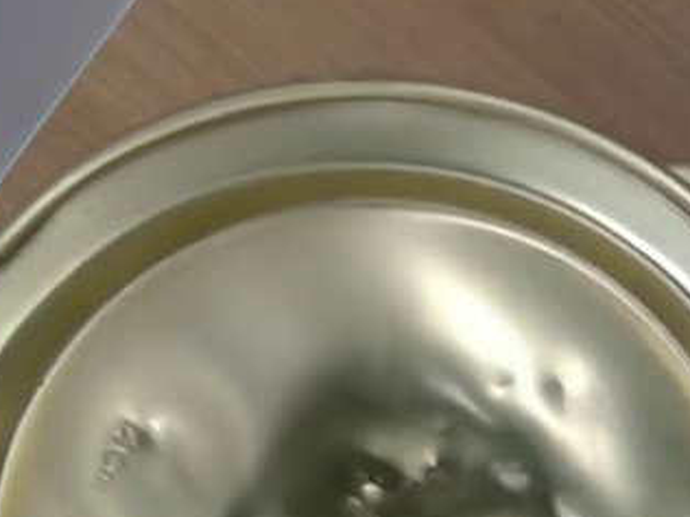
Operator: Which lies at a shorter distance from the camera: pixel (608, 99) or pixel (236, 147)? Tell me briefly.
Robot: pixel (236, 147)
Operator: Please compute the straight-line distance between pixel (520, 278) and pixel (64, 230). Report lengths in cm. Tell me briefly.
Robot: 7.1 cm
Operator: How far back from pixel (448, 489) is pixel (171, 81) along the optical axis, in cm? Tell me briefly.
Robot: By about 11.4 cm.
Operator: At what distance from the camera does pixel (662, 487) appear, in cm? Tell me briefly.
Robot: 12.9 cm, roughly.
